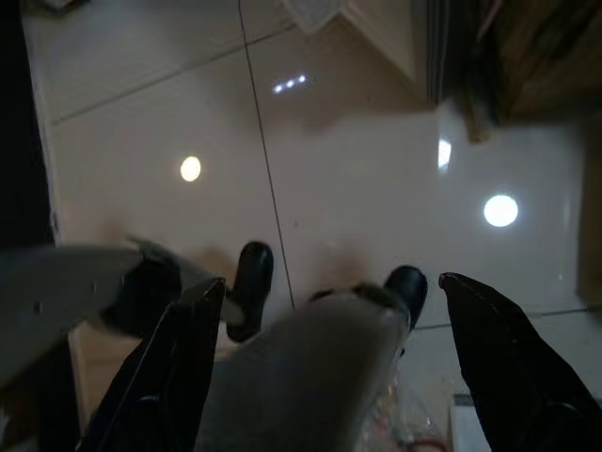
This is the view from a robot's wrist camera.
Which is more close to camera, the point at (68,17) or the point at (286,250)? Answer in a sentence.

It looks like the point at (286,250) is nearer.

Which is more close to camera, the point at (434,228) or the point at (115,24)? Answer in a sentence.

It looks like the point at (434,228) is nearer.

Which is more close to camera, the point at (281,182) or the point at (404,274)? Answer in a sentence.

It looks like the point at (404,274) is nearer.

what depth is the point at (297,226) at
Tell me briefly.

26.3 in or so.

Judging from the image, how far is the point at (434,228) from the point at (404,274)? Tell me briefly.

3.4 in

